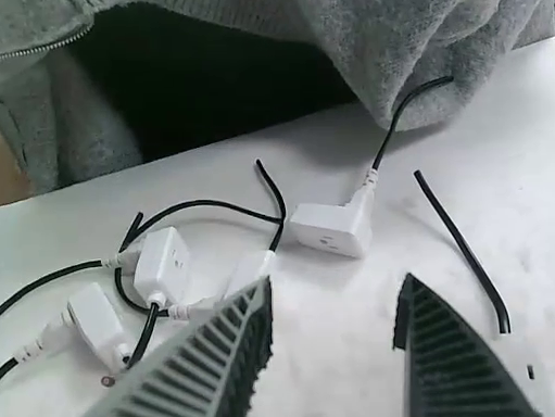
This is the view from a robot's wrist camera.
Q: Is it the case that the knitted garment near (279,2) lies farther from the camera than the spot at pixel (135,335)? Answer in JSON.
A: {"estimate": true}
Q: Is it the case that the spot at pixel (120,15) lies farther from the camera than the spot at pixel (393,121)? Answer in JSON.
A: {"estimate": true}
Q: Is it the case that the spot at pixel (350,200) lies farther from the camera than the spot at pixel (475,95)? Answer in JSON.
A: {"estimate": false}
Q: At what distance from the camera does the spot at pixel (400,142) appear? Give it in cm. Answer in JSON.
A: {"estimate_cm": 32.3}
